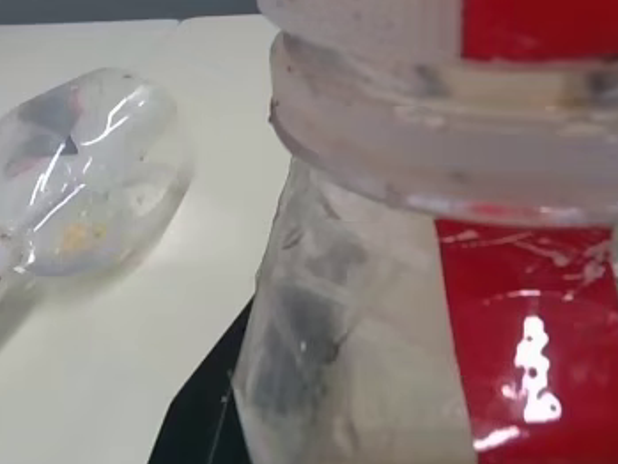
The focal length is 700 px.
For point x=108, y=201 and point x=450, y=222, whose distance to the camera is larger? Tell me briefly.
Probably point x=108, y=201.

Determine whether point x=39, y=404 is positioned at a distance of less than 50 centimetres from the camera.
yes

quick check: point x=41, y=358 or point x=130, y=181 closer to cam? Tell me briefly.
Point x=41, y=358, it seems.

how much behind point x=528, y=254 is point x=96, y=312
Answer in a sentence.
I'd say 24.0 centimetres.

